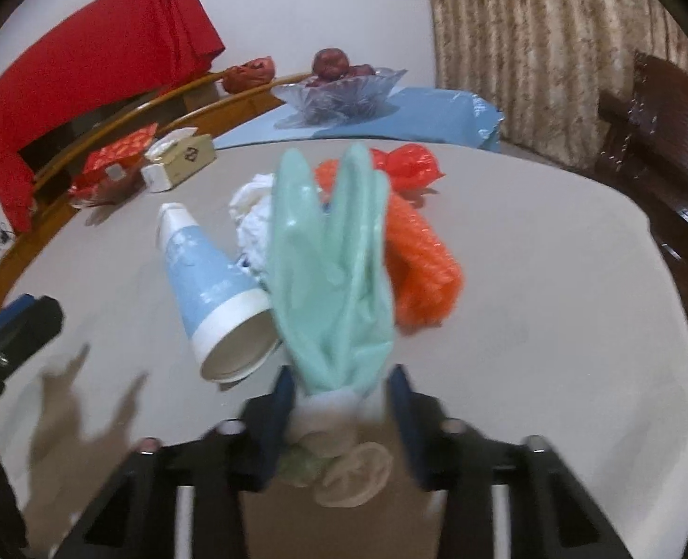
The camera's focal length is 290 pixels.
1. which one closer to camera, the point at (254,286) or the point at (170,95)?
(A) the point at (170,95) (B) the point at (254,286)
(B) the point at (254,286)
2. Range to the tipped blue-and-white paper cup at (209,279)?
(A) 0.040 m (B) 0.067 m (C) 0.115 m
(C) 0.115 m
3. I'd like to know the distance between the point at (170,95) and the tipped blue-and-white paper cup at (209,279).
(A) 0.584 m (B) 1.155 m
(B) 1.155 m
